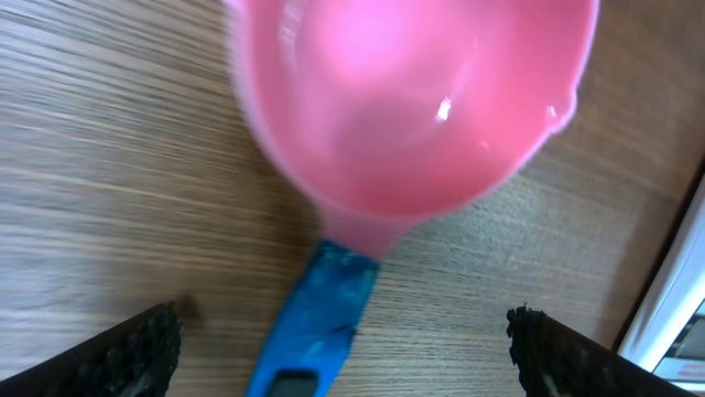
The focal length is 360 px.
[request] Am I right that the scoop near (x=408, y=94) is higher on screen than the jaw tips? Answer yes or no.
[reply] Yes.
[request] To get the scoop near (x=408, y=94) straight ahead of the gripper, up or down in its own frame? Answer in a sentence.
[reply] For pointing at the scoop near (x=408, y=94), the required vertical shift in gripper coordinates is up.
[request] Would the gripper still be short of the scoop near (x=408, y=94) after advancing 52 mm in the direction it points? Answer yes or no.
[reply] no
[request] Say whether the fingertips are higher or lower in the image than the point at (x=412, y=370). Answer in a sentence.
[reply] In the image, the fingertips appear higher than the point at (x=412, y=370).
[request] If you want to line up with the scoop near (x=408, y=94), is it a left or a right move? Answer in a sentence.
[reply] Relative to the end effector, the scoop near (x=408, y=94) falls on the right.
